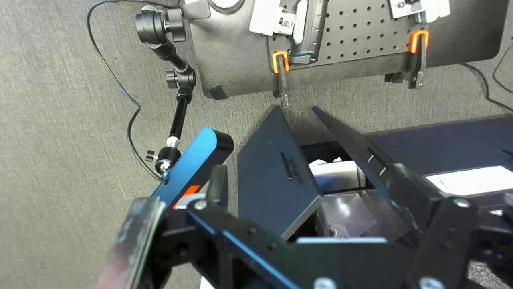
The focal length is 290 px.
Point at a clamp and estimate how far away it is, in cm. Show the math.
Pixel: (280, 57)
Endpoints: (279, 51), (284, 108)
Size in pixels = √((284 - 279)² + (108 - 51)²) = 57 px
Physical size ≈ 11.0 cm
Depth = focal length · physical size / size in pixels = 290 · 11.0 / 57 = 56.0 cm
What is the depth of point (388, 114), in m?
1.473
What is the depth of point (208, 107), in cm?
141.3
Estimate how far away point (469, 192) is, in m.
0.875
